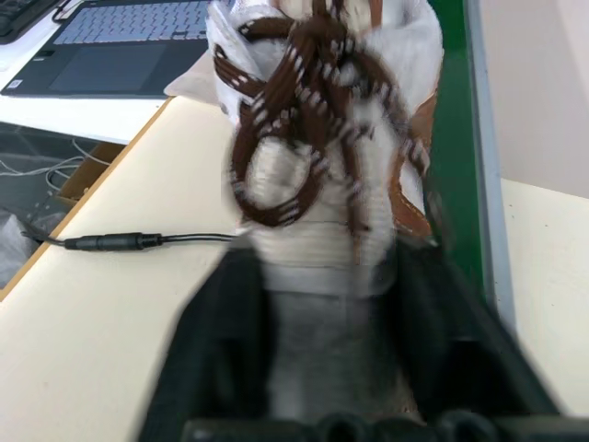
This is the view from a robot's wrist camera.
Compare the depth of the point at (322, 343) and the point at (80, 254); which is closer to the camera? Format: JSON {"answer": "point at (322, 343)"}
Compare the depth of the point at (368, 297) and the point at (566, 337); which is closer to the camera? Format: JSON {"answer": "point at (368, 297)"}
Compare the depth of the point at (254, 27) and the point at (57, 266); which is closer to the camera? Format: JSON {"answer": "point at (254, 27)"}
